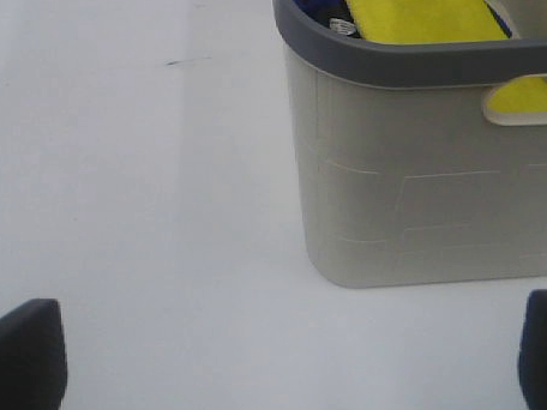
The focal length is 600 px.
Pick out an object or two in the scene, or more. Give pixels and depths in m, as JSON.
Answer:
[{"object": "yellow cloth", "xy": [424, 6], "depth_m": 0.470}]

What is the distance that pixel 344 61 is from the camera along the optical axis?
233 mm

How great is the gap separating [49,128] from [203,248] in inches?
7.01

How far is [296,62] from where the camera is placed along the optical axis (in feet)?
0.847

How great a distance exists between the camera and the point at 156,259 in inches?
16.52

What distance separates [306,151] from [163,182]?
0.179 m

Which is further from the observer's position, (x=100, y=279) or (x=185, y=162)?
(x=185, y=162)

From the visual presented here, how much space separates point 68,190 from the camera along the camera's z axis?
18.04 inches

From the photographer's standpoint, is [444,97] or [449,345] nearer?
[444,97]

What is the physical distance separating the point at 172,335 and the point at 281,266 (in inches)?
3.34

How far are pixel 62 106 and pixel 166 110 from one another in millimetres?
87

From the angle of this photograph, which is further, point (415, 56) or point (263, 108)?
point (263, 108)

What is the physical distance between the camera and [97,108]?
1.672 feet

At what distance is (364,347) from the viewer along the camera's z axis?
37.9cm

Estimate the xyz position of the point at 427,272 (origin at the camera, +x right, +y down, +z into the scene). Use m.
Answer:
(0.099, 0.044, 0.386)

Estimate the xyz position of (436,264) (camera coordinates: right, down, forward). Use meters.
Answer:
(0.102, 0.037, 0.376)

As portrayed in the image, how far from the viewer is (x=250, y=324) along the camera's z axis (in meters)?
0.389

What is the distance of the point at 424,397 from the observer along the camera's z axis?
1.179 ft
